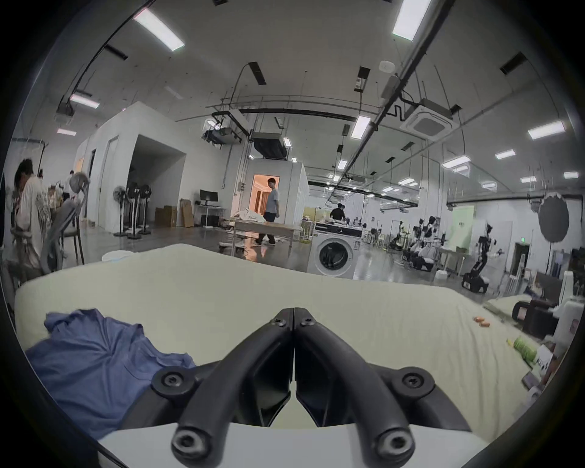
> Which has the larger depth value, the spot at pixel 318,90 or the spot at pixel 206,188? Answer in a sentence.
Measured from the camera, the farther of the spot at pixel 318,90 and the spot at pixel 206,188 is the spot at pixel 206,188.
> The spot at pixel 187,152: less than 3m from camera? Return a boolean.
False
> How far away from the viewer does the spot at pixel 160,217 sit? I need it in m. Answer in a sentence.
Measured from the camera, the spot at pixel 160,217 is 4.47m away.
